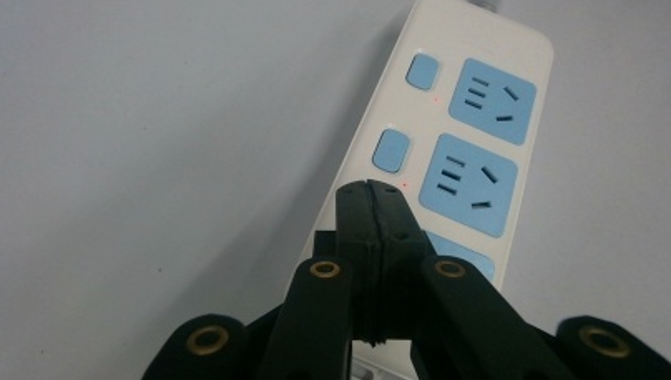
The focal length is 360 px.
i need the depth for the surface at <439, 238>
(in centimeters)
13.4 centimeters

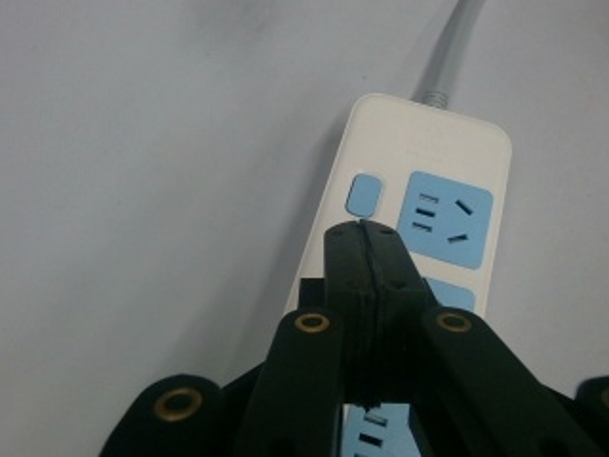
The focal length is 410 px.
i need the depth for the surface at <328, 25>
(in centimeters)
23.1 centimeters

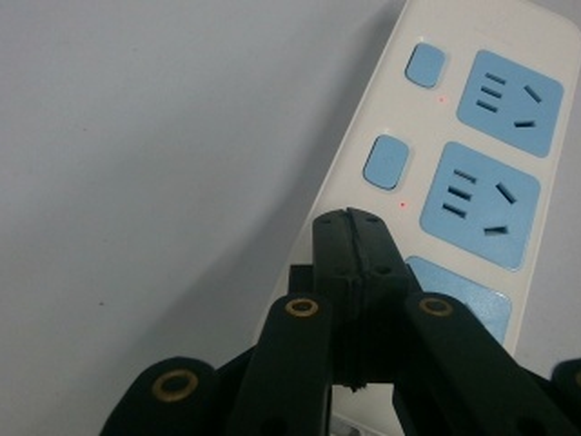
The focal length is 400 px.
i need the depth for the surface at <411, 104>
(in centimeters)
13.4 centimeters

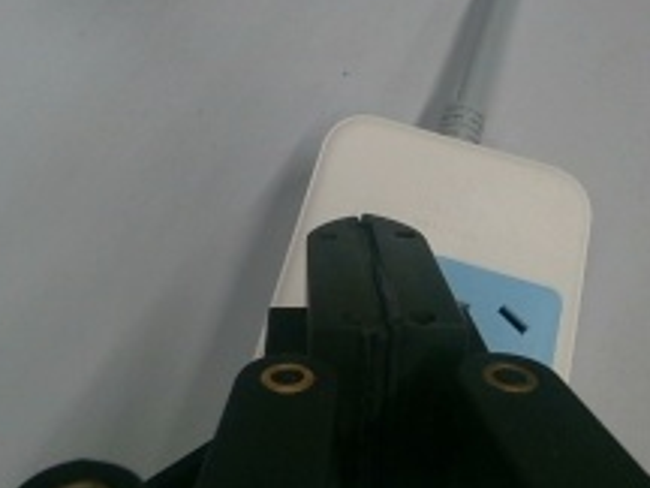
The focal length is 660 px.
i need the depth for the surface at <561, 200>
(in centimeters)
16.7 centimeters

